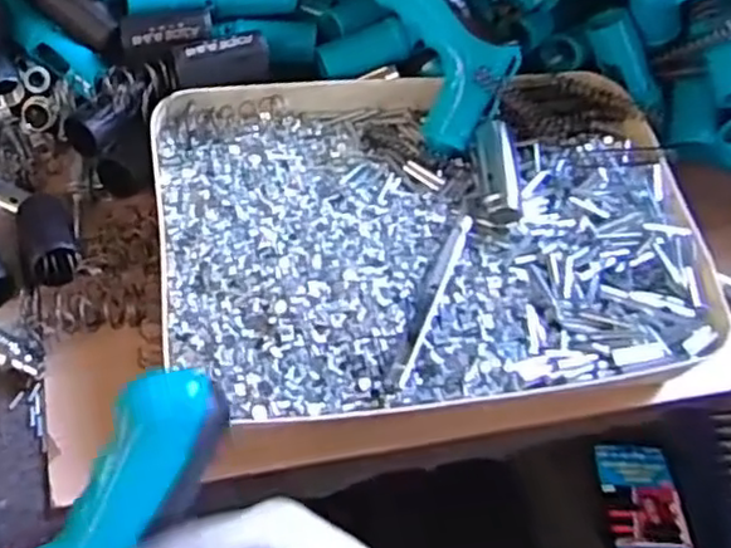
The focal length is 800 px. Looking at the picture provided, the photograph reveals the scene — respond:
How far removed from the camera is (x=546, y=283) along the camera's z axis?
50.8 centimetres

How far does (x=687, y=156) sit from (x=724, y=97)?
1.72 inches

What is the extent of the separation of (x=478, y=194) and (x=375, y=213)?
0.066m

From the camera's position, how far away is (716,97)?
57.1 cm

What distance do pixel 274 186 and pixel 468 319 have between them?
0.146 metres

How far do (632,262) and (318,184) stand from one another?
193 millimetres

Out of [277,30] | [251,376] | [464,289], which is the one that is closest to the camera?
[251,376]

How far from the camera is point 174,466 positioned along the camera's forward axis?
0.290 metres

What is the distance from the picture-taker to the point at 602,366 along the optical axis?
0.486 metres

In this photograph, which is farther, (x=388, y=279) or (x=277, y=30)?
(x=277, y=30)

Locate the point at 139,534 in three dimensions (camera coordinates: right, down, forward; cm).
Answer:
(-8.2, 9.4, 28.3)

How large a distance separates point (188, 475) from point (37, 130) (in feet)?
1.166

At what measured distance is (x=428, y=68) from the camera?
1.869 ft

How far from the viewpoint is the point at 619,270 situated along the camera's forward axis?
51.4cm

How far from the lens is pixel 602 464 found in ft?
2.757

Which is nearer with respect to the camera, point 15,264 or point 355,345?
point 355,345

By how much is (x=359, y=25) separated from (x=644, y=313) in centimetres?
26.4

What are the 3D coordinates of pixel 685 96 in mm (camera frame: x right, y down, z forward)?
(207, -121, 581)

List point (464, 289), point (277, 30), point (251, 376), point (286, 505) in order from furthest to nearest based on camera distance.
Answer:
point (277, 30) → point (464, 289) → point (251, 376) → point (286, 505)

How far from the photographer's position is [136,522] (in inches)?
11.21

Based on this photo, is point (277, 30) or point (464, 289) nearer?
point (464, 289)

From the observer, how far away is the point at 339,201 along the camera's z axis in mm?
519

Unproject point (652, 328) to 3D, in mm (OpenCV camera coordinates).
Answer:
(158, 30, 500)
